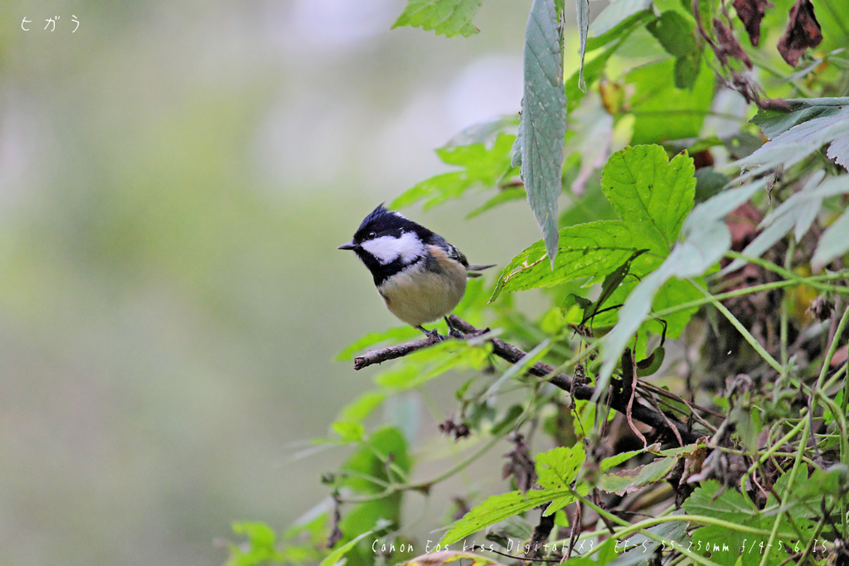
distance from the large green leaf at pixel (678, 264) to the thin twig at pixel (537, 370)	7 inches
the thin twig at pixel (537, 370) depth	19 inches
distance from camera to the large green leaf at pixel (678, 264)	13 inches
